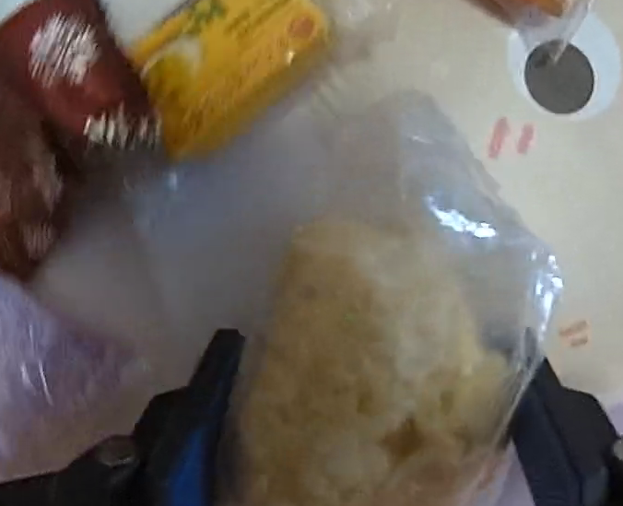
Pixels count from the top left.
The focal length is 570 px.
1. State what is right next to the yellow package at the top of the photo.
A dark red package with shiny silvery-white patches is next to it, on its left.
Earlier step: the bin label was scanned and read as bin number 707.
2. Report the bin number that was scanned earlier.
Bin number 707.
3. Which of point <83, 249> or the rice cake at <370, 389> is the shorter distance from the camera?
the rice cake at <370, 389>
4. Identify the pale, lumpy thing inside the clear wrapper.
It looks like a puffed snack, such as a rice cake, in clear plastic packaging.
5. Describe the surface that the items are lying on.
They are on a pale cream surface with small red marks and a dark round spot ringed in white.
